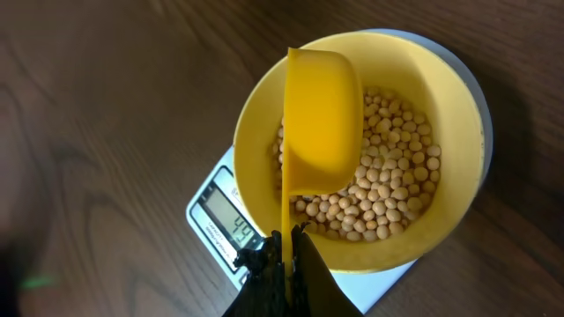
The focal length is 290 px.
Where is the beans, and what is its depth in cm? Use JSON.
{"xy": [388, 186], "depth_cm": 16.0}
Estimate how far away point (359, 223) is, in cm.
15.8
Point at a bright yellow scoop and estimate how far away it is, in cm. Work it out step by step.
Pixel: (322, 119)
Opposite edges: (283, 155), (359, 158)
Span in pixels = √((359 - 283)² + (158 - 155)²) = 76 px
Physical span ≈ 2.9 cm
Distance = focal length × physical span / span in pixels = 290 × 2.9 / 76 = 11.1 cm
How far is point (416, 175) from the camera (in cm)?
15.4
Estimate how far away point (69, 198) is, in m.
0.337
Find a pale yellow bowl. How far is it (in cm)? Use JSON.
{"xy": [458, 132], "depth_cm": 13.2}
